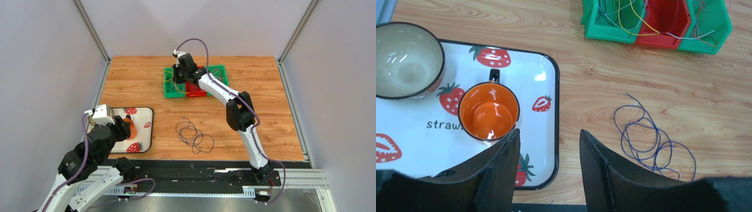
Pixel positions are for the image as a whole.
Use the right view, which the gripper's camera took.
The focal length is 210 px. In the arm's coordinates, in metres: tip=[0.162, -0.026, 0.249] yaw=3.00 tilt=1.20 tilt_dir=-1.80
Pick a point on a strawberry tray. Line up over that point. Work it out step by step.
Strawberry tray: pixel (555, 88)
Going straight down, the gripper lands at: (521, 160)
Gap right in the picture: about 0.060 m
Gap up in the picture: about 0.143 m
Picture right, in the arm's axes = (cos(yaw), sin(yaw)) = (cos(3.00), sin(3.00)) = (-0.990, 0.141)
Picture up, in the arm's axes = (-sin(yaw), cos(yaw)) = (-0.141, -0.990)
Move = gap right * picture right + gap up * picture up = 0.060 * (-0.990, 0.141) + 0.143 * (-0.141, -0.990) = (-0.080, -0.133) m
Target = tip + move = (0.162, -0.026) + (-0.080, -0.133) = (0.082, -0.159) m
Distance to move = sqrt((-0.080)^2 + (-0.133)^2) = 0.155 m
Already lined up (within 0.02 m)? 0.155 >= 0.02, so no
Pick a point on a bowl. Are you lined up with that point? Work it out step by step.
Bowl: pixel (394, 59)
Going straight down, the gripper lands at: (521, 160)
Gap right in the picture: about -0.223 m
Gap up in the picture: about 0.155 m
Picture right, in the arm's axes = (cos(yaw), sin(yaw)) = (cos(3.00), sin(3.00)) = (-0.990, 0.141)
Picture up, in the arm's axes = (-sin(yaw), cos(yaw)) = (-0.141, -0.990)
Move = gap right * picture right + gap up * picture up = -0.223 * (-0.990, 0.141) + 0.155 * (-0.141, -0.990) = (0.199, -0.185) m
Target = tip + move = (0.162, -0.026) + (0.199, -0.185) = (0.361, -0.211) m
Distance to move = sqrt(0.199^2 + (-0.185)^2) = 0.272 m
Lined up (within 0.02 m)? 0.272 >= 0.02, so no
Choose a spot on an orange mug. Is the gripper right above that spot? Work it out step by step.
Orange mug: pixel (487, 112)
Going straight down, the gripper lands at: (521, 160)
Gap right in the picture: about -0.065 m
Gap up in the picture: about 0.083 m
Picture right, in the arm's axes = (cos(yaw), sin(yaw)) = (cos(3.00), sin(3.00)) = (-0.990, 0.141)
Picture up, in the arm's axes = (-sin(yaw), cos(yaw)) = (-0.141, -0.990)
Move = gap right * picture right + gap up * picture up = -0.065 * (-0.990, 0.141) + 0.083 * (-0.141, -0.990) = (0.053, -0.091) m
Target = tip + move = (0.162, -0.026) + (0.053, -0.091) = (0.215, -0.117) m
Distance to move = sqrt(0.053^2 + (-0.091)^2) = 0.105 m
Lined up (within 0.02 m)? 0.105 >= 0.02, so no
